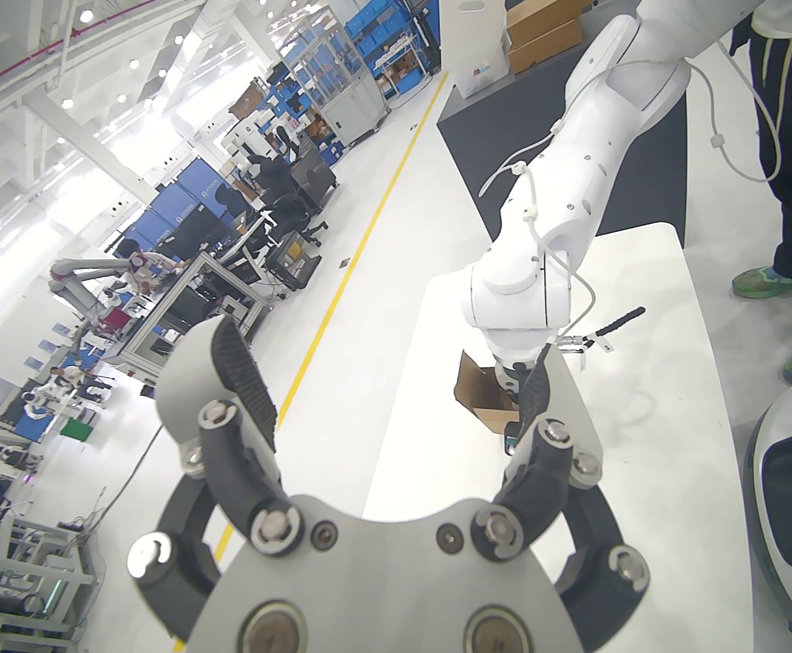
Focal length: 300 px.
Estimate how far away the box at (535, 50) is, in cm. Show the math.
Real size ≈ 21.2 cm
Endpoints: (510, 62), (580, 30)
Size in the image = √((580 − 510)² + (62 − 30)²) = 77 px
Depth = focal length × real size / size in the image = 300 × 21.2 / 77 = 82.6 cm
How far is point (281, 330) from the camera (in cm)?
289.9
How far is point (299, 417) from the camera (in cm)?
200.1
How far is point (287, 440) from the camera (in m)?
1.940
